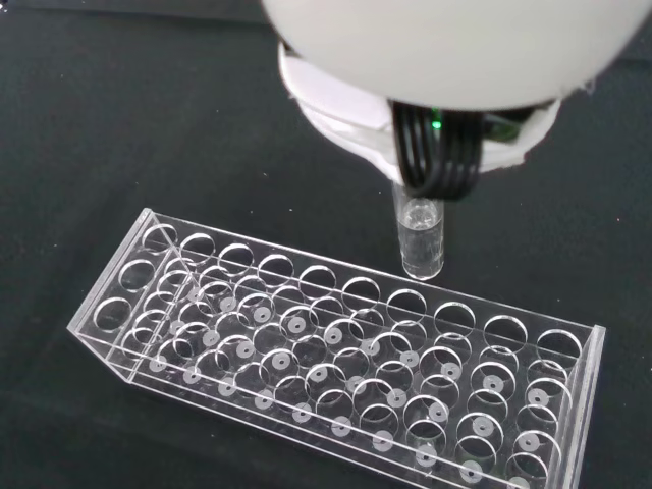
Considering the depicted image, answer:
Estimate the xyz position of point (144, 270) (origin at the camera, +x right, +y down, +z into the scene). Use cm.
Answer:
(-10.6, 1.4, 35.8)

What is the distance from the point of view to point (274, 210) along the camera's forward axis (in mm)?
432

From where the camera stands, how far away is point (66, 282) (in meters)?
0.420

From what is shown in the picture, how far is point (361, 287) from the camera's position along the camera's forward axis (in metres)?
0.386

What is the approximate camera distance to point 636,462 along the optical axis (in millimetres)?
318

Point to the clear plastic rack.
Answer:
[336, 351]

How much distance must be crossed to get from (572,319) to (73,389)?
0.976 ft

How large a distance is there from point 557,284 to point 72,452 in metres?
0.298

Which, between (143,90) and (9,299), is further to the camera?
(143,90)

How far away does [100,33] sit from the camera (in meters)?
0.560

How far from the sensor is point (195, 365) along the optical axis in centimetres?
37.3

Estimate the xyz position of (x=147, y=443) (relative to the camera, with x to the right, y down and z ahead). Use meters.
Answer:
(-0.102, 0.112, 0.354)

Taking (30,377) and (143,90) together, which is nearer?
(30,377)

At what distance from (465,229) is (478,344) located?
8.2 centimetres

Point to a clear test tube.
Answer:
[420, 237]

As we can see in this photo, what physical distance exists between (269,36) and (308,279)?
245mm

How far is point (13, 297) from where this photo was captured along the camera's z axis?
1.375ft

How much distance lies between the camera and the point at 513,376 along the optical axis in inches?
13.64

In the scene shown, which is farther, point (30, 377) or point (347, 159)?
point (347, 159)
